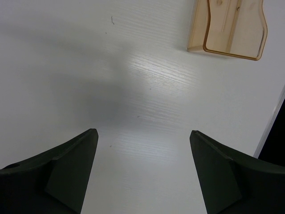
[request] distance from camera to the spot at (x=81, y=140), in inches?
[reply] around 4.5 in
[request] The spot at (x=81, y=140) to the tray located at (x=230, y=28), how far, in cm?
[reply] around 27.1 cm
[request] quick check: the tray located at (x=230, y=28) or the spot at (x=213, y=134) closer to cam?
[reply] the tray located at (x=230, y=28)
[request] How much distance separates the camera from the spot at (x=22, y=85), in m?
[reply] around 0.247 m
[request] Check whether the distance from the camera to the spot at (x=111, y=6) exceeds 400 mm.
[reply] nope
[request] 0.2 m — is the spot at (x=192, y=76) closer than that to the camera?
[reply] nope
